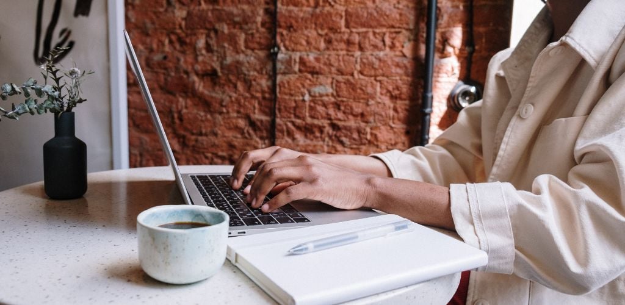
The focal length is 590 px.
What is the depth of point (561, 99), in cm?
89.2
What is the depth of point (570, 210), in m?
0.68
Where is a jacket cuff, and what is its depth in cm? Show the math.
Position in the image: (484, 222)
Endpoints: (466, 183), (508, 274)
Size in the image = sqrt((508 - 466)^2 + (274 - 183)^2) = 100 px
Real size ≈ 11.6 cm
Depth = focal length * real size / size in the image = 590 * 11.6 / 100 = 68.4 cm
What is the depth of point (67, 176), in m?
0.81
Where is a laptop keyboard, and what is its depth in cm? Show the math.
Position in the image: (238, 203)
Endpoints: (190, 177), (309, 222)
Size in the image = sqrt((309 - 190)^2 + (222 - 177)^2) = 127 px
Real size ≈ 15.9 cm
Depth = focal length * real size / size in the image = 590 * 15.9 / 127 = 73.9 cm
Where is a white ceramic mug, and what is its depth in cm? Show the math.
Position in the image: (182, 243)
Endpoints: (138, 246), (226, 240)
Size in the image = sqrt((226 - 138)^2 + (246 - 240)^2) = 88 px
Real size ≈ 7.8 cm
Depth = focal length * real size / size in the image = 590 * 7.8 / 88 = 52.3 cm
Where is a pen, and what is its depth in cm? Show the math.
Position in the image: (350, 237)
Endpoints: (289, 251), (411, 222)
Size in the image = sqrt((411 - 289)^2 + (251 - 222)^2) = 125 px
Real size ≈ 12.9 cm
Depth = focal length * real size / size in the image = 590 * 12.9 / 125 = 60.9 cm
